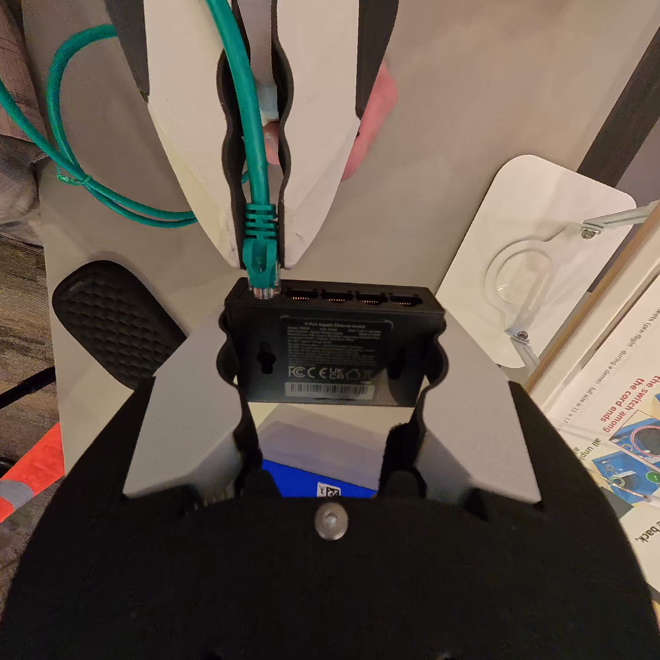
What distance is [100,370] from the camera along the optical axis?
41.6cm

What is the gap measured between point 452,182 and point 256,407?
39.8cm

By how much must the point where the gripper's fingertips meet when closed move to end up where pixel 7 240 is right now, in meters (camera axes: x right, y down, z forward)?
(-1.261, -0.335, 0.929)

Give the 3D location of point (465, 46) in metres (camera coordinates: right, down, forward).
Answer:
(0.128, -0.267, 0.261)

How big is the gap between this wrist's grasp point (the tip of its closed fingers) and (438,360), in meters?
0.07

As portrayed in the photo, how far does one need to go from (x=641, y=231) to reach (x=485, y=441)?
0.688ft

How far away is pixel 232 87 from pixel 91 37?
27.9cm

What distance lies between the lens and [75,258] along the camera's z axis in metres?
0.35

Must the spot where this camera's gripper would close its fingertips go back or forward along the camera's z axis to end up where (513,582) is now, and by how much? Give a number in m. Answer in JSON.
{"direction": "back", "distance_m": 0.110}

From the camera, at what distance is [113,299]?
0.35 meters

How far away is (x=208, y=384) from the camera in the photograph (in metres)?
0.08

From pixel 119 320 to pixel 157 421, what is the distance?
375mm

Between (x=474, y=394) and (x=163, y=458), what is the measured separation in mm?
83

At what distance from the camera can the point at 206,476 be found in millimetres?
62

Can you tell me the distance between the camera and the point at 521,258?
320mm

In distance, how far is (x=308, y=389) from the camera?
12.4 centimetres

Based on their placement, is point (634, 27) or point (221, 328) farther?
point (634, 27)

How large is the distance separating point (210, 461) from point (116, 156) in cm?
39.2

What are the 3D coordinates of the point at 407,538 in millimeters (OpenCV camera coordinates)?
(13, 36, 47)

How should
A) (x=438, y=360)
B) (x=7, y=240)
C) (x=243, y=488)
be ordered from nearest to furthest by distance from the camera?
1. (x=243, y=488)
2. (x=438, y=360)
3. (x=7, y=240)

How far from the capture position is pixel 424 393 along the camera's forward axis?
80mm

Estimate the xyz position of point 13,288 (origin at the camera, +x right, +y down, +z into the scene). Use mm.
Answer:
(-1323, -172, 1159)

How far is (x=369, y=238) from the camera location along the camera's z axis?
33.0 cm

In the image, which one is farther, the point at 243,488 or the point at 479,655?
the point at 243,488

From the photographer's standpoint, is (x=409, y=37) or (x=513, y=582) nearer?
(x=513, y=582)

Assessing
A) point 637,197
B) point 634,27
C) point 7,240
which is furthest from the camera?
point 7,240

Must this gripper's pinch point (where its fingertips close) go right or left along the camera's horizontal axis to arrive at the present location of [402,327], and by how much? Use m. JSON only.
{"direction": "right", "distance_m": 0.028}
